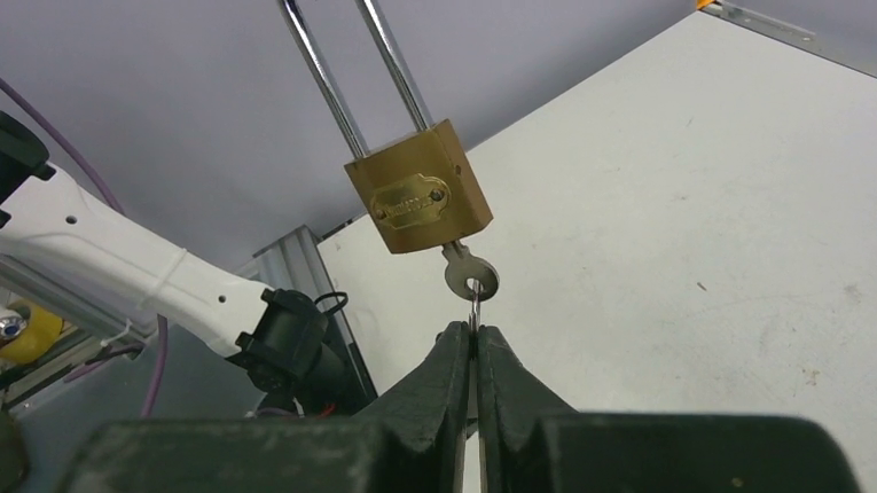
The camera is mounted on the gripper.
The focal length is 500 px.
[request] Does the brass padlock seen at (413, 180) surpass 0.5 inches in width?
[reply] yep
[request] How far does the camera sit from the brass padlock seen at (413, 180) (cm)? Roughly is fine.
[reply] about 11 centimeters
